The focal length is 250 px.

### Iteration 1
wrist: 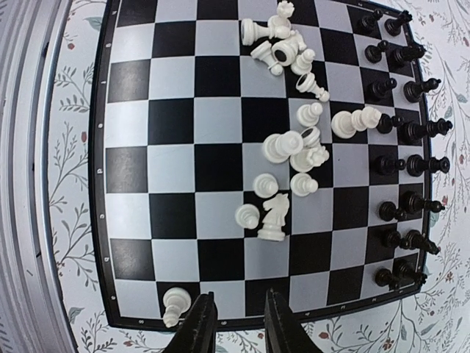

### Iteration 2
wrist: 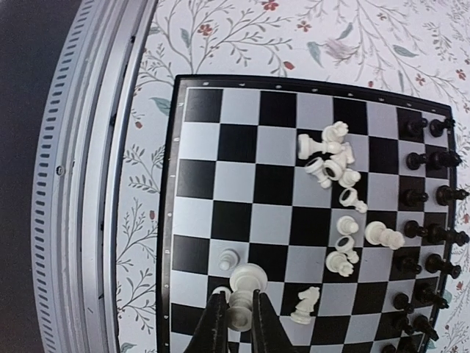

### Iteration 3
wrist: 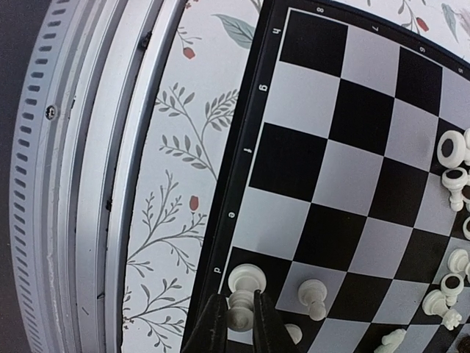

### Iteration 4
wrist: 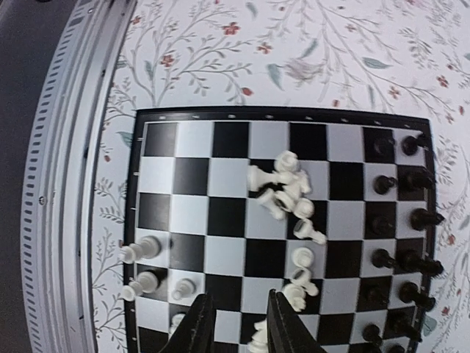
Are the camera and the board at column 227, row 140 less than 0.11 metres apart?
no
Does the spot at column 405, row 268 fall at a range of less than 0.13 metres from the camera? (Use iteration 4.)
no
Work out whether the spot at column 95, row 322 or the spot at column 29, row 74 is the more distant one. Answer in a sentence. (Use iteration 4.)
It would be the spot at column 29, row 74.
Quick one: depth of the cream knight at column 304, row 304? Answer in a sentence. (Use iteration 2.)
It's 0.175 metres away.
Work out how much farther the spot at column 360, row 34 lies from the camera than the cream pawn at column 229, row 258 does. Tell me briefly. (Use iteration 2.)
By about 0.030 metres.
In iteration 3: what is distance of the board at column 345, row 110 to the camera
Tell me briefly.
0.111 metres.
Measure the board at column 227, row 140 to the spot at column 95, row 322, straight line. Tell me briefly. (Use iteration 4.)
About 0.240 metres apart.
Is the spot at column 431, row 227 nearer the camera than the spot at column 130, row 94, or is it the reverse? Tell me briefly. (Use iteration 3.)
The spot at column 431, row 227, it seems.
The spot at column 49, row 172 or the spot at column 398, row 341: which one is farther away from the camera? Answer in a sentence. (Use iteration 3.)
The spot at column 49, row 172 lies farther out.
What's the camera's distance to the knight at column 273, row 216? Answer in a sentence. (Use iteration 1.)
It's 0.155 metres away.
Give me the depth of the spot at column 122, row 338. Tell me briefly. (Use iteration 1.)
Around 0.172 metres.
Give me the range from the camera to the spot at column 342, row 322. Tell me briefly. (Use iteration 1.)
Close to 0.188 metres.
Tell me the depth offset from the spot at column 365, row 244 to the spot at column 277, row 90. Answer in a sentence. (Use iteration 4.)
The spot at column 277, row 90 sits 0.045 metres further back.
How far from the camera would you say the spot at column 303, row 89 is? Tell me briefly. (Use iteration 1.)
Maybe 0.155 metres.
